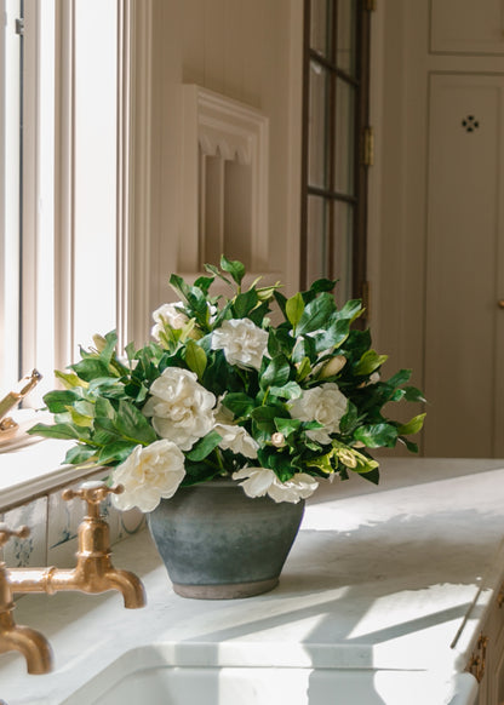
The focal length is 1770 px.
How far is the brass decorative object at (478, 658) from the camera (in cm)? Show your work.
Edges: (484, 634), (473, 676)
Real size ≈ 5.4 cm
Size in pixels = √((484 - 473)² + (676 - 634)²) = 43 px
Depth = focal length · real size / size in pixels = 1770 · 5.4 / 43 = 222.3 cm
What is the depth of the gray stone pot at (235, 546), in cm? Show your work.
Edges: (147, 519), (302, 519)
Real size ≈ 20.3 cm
Size in pixels = 302 - 147 = 155 px
Depth = focal length · real size / size in pixels = 1770 · 20.3 / 155 = 231.8 cm
